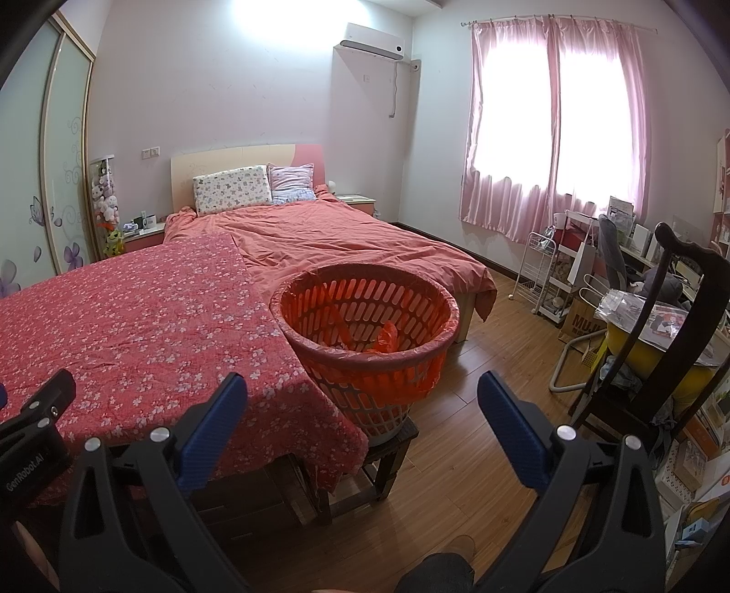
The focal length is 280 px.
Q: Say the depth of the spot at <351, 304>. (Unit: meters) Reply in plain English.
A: The spot at <351, 304> lies at roughly 0.56 meters from the camera.
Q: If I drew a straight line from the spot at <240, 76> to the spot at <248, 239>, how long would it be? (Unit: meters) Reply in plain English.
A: The distance separating the spot at <240, 76> and the spot at <248, 239> is roughly 1.84 meters.
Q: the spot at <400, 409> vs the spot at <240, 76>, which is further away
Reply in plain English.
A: For the spot at <400, 409> versus the spot at <240, 76>, the deeper object is the spot at <240, 76>.
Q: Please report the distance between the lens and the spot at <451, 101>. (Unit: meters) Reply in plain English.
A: The camera is separated from the spot at <451, 101> by 2.36 meters.
